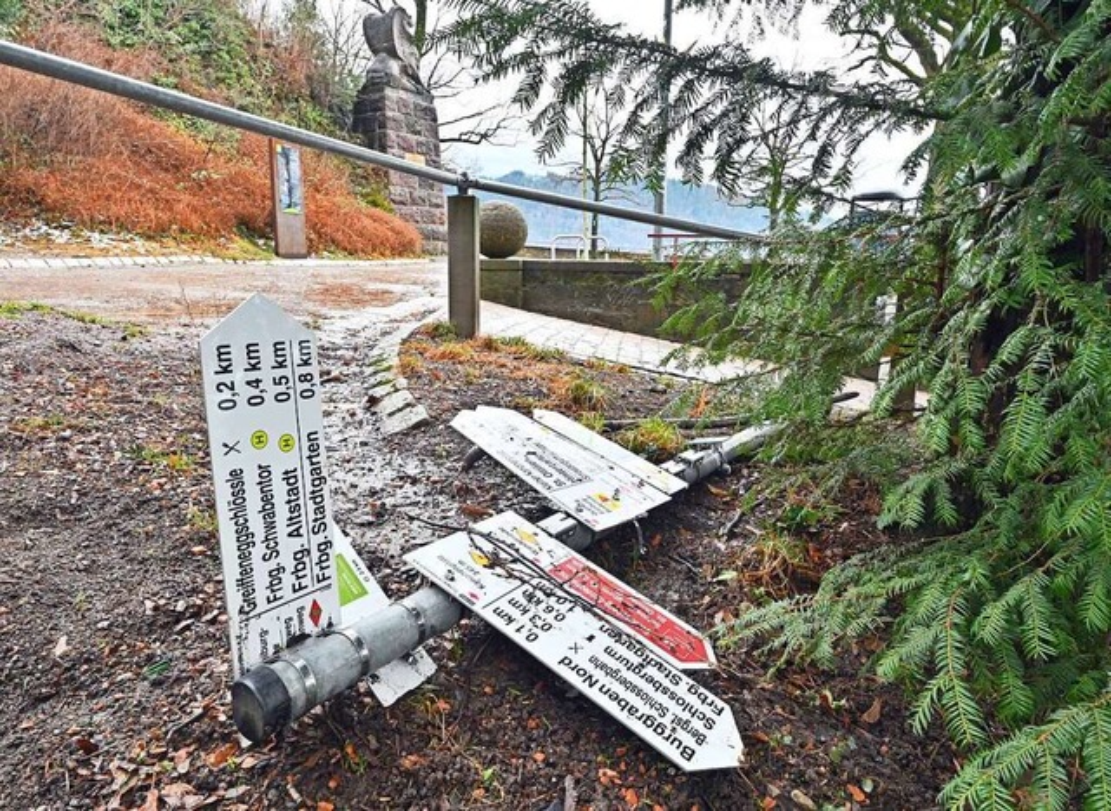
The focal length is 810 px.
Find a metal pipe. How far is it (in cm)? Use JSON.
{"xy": [408, 622], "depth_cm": 204.5}
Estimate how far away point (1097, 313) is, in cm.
176.0
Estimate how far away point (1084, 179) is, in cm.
182.1
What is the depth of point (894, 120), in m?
2.186
